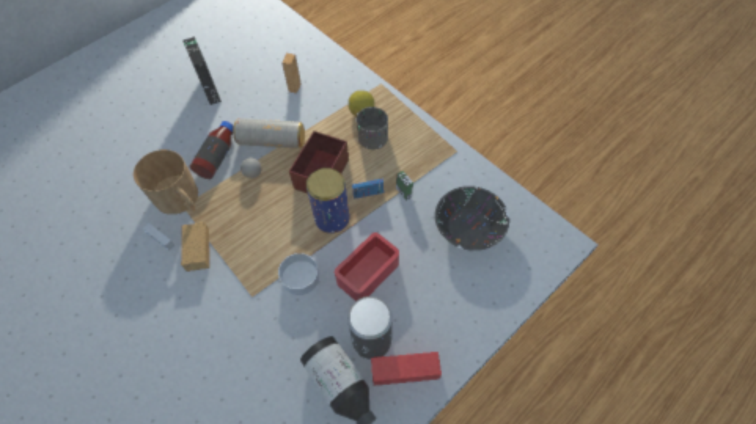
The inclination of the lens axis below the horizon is 59 degrees.
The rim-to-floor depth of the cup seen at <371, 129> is 5.4 centimeters.
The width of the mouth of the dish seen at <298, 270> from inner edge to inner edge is 6.6 centimeters.
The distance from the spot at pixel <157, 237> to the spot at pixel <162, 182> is 12.9 centimeters.
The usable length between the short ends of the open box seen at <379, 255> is 9.5 centimeters.
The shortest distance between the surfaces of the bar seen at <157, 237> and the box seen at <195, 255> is 2.2 centimeters.
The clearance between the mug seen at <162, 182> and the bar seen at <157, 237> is 3.4 centimeters.
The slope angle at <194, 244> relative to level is 0 degrees.
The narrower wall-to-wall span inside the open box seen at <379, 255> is 4.9 centimeters.
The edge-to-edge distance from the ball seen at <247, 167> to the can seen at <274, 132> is 3.7 centimeters.
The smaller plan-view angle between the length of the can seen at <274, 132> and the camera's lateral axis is 5 degrees.
